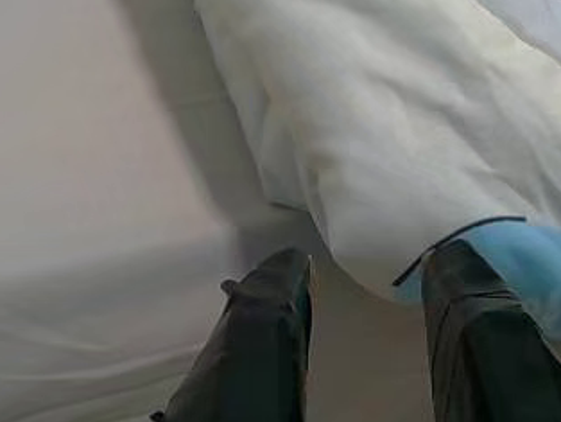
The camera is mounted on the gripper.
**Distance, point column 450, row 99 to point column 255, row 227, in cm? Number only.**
11.0

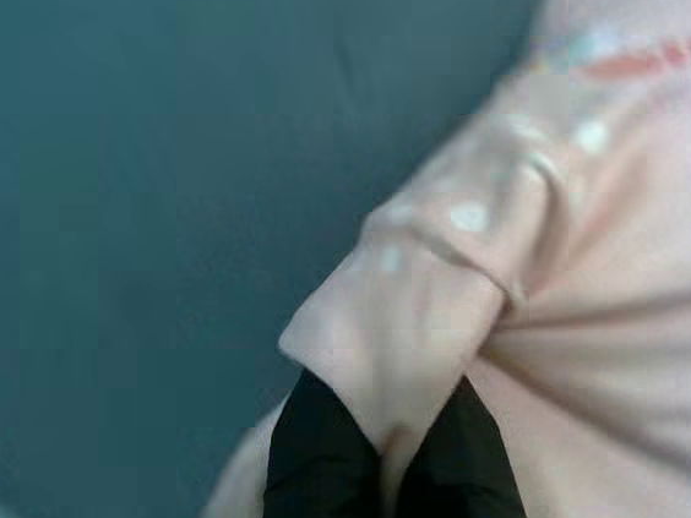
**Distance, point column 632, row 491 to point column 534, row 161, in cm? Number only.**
6.3

